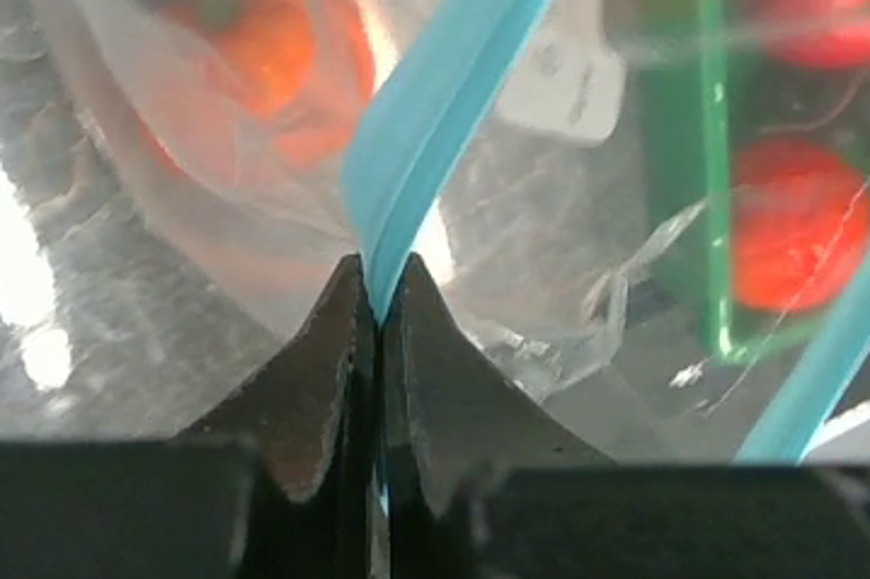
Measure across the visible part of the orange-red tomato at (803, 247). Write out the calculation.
Actual size ≈ 7.4 cm
Edges: (803, 139), (803, 308)
Size in pixels = 308 − 139 = 169 px
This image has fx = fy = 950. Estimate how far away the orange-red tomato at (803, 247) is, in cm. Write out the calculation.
Distance = focal length × actual size ÷ size in pixels = 950 × 7.4 ÷ 169 = 41.6 cm
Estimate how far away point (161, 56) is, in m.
0.347
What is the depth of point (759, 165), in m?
0.405
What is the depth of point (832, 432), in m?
0.539
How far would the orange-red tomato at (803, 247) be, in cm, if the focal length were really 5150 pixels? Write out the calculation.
Distance = focal length × actual size ÷ size in pixels = 5150 × 7.4 ÷ 169 = 225.5 cm
